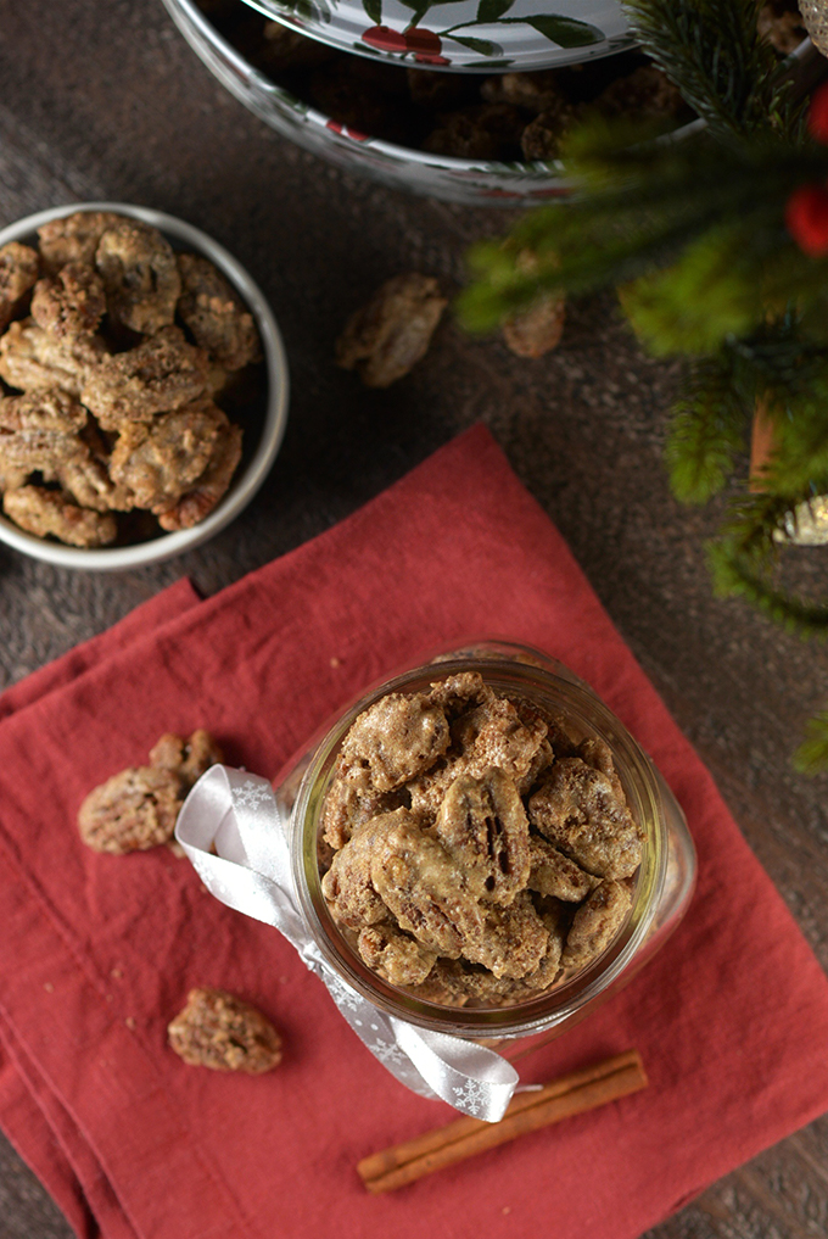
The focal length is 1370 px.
| the candied pecan near (424, 887) len | 3.7 centimeters |
| required jaw opening for the cinnamon stick near (510, 1126) | 1.0 centimeters |
| the glass mason jar grasp width | 8.3 centimeters |
| further back: the glass mason jar or the cinnamon stick near (510, 1126) | the cinnamon stick |
| the candied pecan near (424, 887) camera distance | 26.2 centimeters |
| real length of the cinnamon stick near (510, 1126) | 7.8 centimeters |
